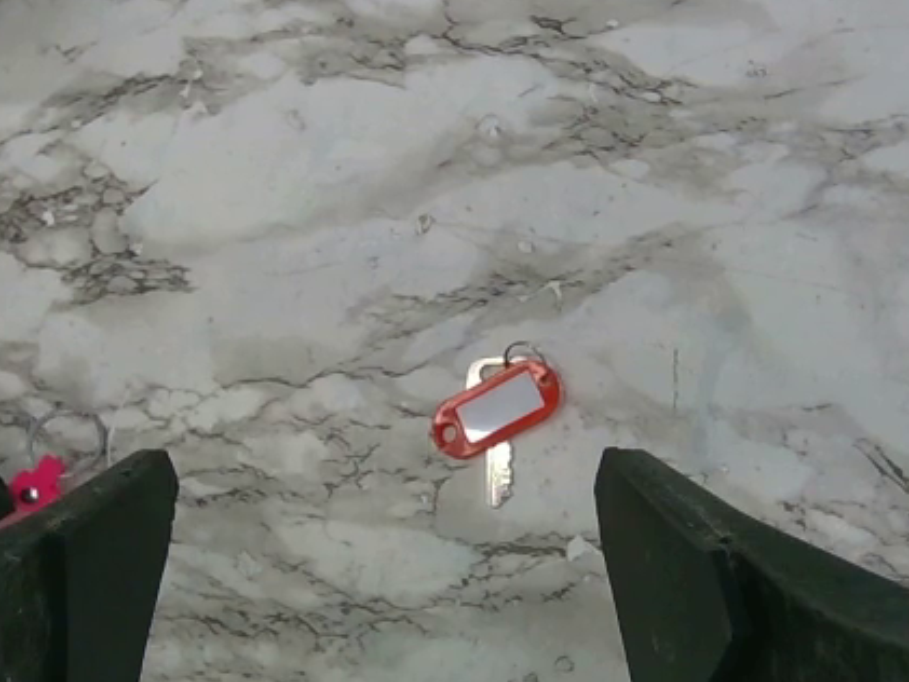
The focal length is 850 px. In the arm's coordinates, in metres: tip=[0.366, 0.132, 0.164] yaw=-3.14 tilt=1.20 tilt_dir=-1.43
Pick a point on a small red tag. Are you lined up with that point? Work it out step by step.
Small red tag: pixel (517, 398)
Spot straight below the gripper: (544, 538)
Gap right in the picture ≈ -0.006 m
Gap up in the picture ≈ 0.047 m
Picture right, in the arm's axes = (cos(yaw), sin(yaw)) = (cos(-3.14), sin(-3.14)) = (-1.000, -0.002)
Picture up, in the arm's axes = (-sin(yaw), cos(yaw)) = (0.002, -1.000)
Move = gap right × picture right + gap up × picture up = -0.006 × (-1.000, -0.002) + 0.047 × (0.002, -1.000) = (0.006, -0.047) m
Target = tip + move = (0.366, 0.132) + (0.006, -0.047) = (0.372, 0.085) m
Length of the move = √(0.006² + (-0.047)²) = 0.047 m
Lined up (within 0.02 m)? 0.047 ≥ 0.02, so no
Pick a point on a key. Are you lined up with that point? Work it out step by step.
Key: pixel (502, 454)
Spot straight below the gripper: (544, 538)
Gap right in the picture ≈ -0.013 m
Gap up in the picture ≈ 0.029 m
Picture right, in the arm's axes = (cos(yaw), sin(yaw)) = (cos(-3.14), sin(-3.14)) = (-1.000, -0.002)
Picture up, in the arm's axes = (-sin(yaw), cos(yaw)) = (0.002, -1.000)
Move = gap right × picture right + gap up × picture up = -0.013 × (-1.000, -0.002) + 0.029 × (0.002, -1.000) = (0.013, -0.029) m
Target = tip + move = (0.366, 0.132) + (0.013, -0.029) = (0.379, 0.103) m
Length of the move = √(0.013² + (-0.029)²) = 0.032 m
Lined up (within 0.02 m)? 0.032 ≥ 0.02, so no
